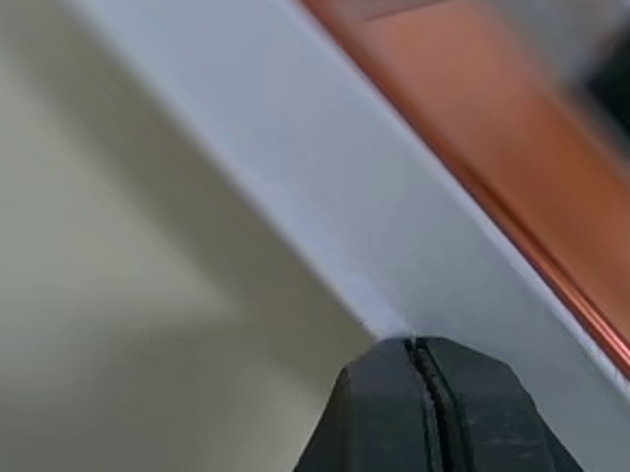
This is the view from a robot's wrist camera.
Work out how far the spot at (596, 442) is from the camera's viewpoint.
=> 9.4 centimeters
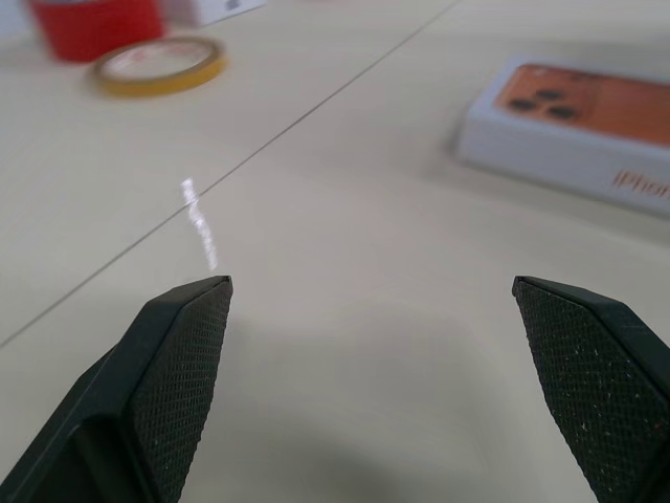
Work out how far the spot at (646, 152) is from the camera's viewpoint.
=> 18.6 centimeters
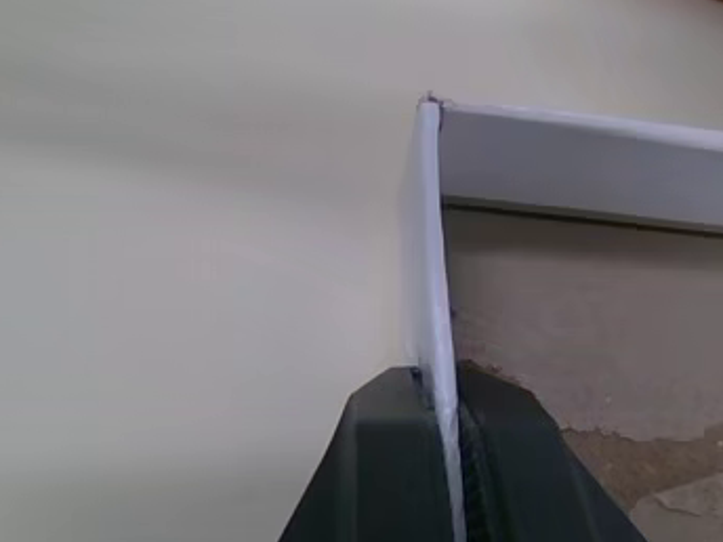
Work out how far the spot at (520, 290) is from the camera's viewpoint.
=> 11.2 centimeters
